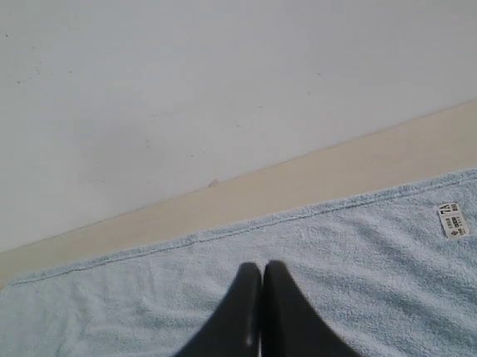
Quick check: width of the white tag? Tell me briefly.
The white tag: about 2.1 cm.
How distant is the towel located at x=416, y=271 from the white tag located at x=451, y=217? Tell me briefly.
About 7.9 cm apart.
